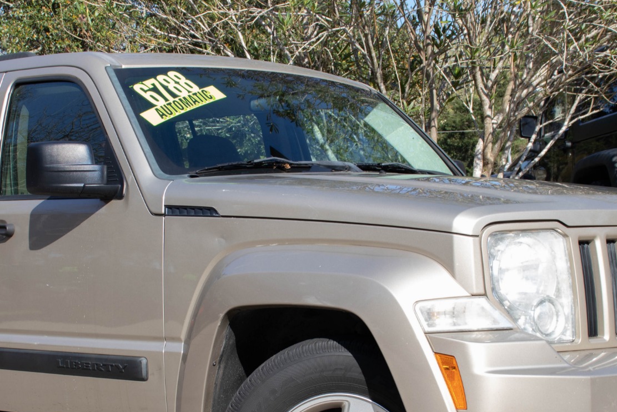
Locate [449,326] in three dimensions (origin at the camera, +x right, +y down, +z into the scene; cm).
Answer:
(42, 36, 308)

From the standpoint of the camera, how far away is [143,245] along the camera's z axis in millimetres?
3846

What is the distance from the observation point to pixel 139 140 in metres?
4.05

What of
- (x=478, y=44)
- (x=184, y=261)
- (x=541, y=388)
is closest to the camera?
(x=541, y=388)

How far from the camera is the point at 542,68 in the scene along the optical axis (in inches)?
346

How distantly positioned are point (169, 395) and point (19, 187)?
4.16 ft

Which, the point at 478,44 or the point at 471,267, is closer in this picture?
the point at 471,267

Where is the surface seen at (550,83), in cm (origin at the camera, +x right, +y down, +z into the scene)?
(206, -104, 889)

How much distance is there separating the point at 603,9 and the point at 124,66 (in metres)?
4.97

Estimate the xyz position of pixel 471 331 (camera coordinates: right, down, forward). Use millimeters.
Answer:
(487, 374, 3075)

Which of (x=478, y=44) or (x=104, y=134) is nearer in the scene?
(x=104, y=134)

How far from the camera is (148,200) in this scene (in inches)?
152

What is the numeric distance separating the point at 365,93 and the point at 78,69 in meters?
1.56

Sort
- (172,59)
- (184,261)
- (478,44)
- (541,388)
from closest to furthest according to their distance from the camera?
(541,388)
(184,261)
(172,59)
(478,44)

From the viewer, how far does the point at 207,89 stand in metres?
4.45

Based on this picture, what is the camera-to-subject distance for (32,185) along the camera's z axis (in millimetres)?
3831

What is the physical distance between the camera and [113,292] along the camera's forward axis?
12.8 feet

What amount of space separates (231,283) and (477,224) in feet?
2.86

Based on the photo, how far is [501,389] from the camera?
9.76ft

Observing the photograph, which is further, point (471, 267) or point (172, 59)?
point (172, 59)

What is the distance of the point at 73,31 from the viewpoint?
14121 mm

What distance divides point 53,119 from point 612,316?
8.12 ft

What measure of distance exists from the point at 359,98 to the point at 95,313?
1.87m
